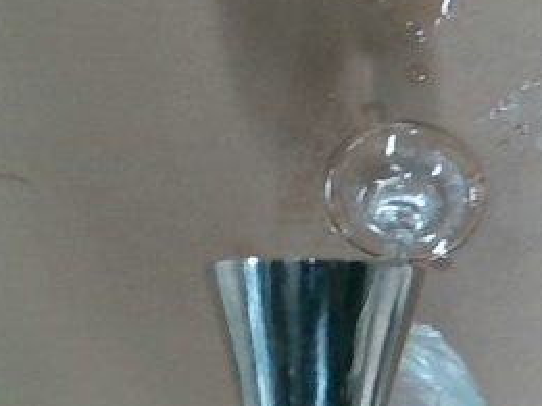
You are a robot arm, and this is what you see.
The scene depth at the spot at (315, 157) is 34.6 centimeters.
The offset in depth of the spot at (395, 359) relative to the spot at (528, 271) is -21.4 centimeters.
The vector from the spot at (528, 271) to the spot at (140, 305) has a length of 19.4 centimeters.
